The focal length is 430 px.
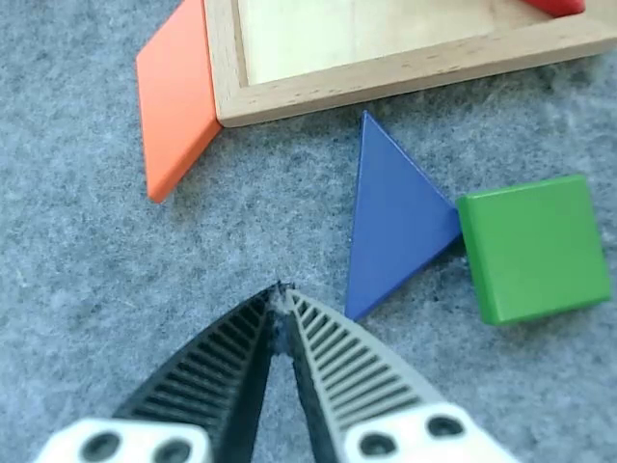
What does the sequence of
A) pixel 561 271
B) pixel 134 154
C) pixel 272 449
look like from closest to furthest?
1. pixel 561 271
2. pixel 272 449
3. pixel 134 154

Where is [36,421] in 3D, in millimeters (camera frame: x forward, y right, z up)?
(150, -95, -66)

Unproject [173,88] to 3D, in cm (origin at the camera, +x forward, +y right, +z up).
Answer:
(14.5, -4.6, 4.7)

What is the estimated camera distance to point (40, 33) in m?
0.17

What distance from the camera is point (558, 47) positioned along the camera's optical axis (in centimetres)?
12.5

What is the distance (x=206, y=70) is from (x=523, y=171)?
10.3cm

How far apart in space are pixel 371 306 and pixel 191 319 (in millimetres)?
61

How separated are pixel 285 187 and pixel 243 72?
41 mm

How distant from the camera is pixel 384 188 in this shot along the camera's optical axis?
12.7cm

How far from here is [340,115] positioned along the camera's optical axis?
143 millimetres

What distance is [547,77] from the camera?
5.17 inches

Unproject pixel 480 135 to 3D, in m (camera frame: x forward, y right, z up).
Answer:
(0.134, 0.052, 0.029)

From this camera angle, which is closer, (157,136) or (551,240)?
(551,240)

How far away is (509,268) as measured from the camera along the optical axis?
0.365 feet

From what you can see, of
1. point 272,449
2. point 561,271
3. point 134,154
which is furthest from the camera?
point 134,154

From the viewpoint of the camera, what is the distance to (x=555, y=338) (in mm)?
123

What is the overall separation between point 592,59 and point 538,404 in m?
0.10

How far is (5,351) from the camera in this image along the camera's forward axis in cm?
15.5

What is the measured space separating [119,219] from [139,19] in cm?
7.4

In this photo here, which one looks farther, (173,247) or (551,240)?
(173,247)

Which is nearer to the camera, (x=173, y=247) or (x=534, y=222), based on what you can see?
(x=534, y=222)

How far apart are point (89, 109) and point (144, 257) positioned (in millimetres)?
59

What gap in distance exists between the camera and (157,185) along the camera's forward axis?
0.14m
